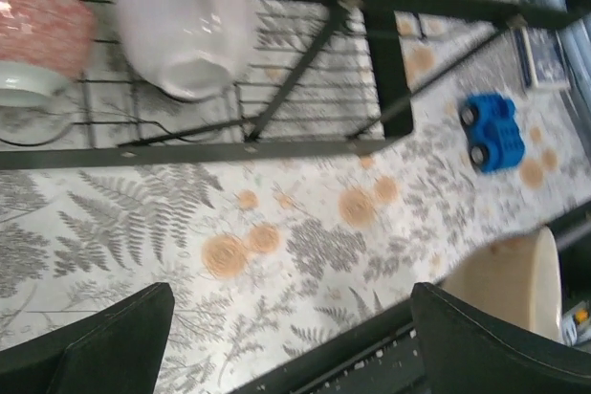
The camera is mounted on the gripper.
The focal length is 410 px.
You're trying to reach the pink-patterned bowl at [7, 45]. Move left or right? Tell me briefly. In this image, the pink-patterned bowl at [7, 45] sits on the gripper's left.
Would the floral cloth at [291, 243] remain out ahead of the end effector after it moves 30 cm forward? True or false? false
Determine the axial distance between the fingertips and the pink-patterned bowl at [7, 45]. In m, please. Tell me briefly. The approach-axis offset between the TCP and the pink-patterned bowl at [7, 45] is 0.16 m.
